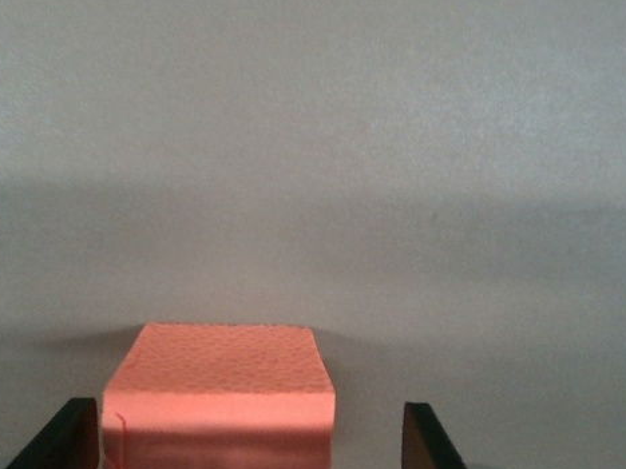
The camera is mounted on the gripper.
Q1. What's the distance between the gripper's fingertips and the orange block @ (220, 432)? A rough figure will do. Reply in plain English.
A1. Distance is 4 cm.

